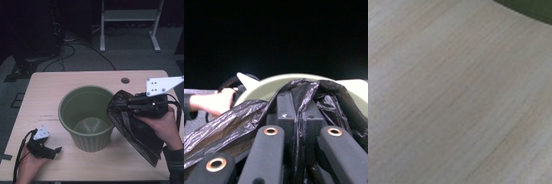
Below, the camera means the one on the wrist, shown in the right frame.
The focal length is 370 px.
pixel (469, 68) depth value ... 12.5 centimetres
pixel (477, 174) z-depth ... 10.6 centimetres
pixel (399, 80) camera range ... 11.8 centimetres
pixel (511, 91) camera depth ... 12.4 centimetres
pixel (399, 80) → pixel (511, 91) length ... 3.5 centimetres
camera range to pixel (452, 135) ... 11.1 centimetres
